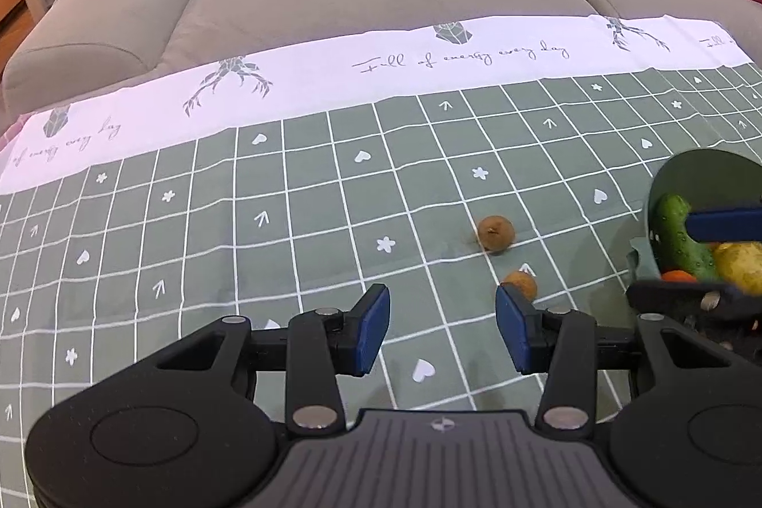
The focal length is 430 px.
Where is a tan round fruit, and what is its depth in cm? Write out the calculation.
Location: (495, 231)
Edge pixels: (477, 234), (515, 234)
Size in pixels = 515 - 477 = 38 px
Real size ≈ 2.8 cm
Depth = focal length × real size / size in pixels = 430 × 2.8 / 38 = 31.7 cm
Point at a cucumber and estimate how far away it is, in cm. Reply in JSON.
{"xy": [676, 249], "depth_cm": 27.5}
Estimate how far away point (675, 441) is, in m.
0.047
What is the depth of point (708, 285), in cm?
13.2
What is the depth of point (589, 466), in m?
0.046
